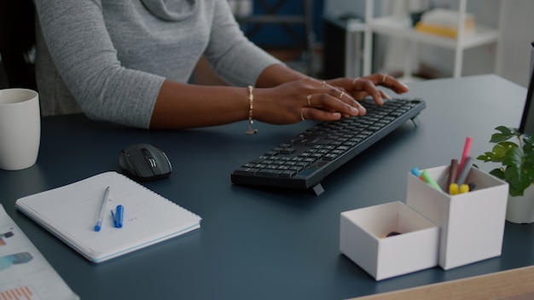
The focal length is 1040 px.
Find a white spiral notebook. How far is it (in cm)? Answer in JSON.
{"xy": [85, 207], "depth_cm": 149.6}
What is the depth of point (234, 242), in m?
1.415
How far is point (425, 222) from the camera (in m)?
1.362
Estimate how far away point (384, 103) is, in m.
1.917
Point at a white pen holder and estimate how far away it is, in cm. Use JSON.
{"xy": [433, 237], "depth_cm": 134.3}
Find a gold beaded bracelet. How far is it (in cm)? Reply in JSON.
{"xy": [251, 112], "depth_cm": 182.4}
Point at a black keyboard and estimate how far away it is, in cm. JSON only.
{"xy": [325, 147], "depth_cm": 166.1}
